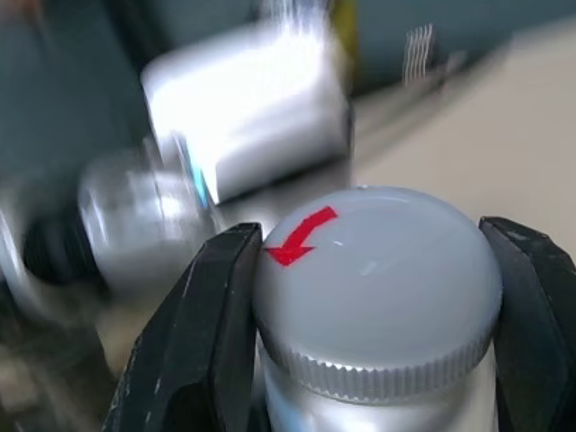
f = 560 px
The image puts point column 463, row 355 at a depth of 3.8 inches.
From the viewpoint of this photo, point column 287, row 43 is 5.5 inches away.
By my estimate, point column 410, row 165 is 20.2 inches from the camera.
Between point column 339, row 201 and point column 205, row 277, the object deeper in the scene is point column 339, row 201.
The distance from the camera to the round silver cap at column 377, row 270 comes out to 4.2 inches.
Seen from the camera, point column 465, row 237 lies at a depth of 4.4 inches.
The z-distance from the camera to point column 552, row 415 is 3.1 inches.
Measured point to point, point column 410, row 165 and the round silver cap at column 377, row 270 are 16.6 inches apart.
